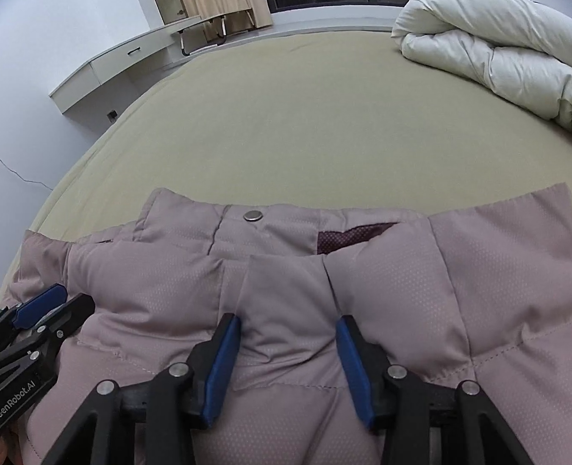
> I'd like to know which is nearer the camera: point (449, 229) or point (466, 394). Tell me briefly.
Looks like point (466, 394).
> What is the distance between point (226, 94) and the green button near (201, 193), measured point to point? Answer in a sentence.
I can't answer that: there isn't a green button in the photo.
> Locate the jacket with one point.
(499, 283)
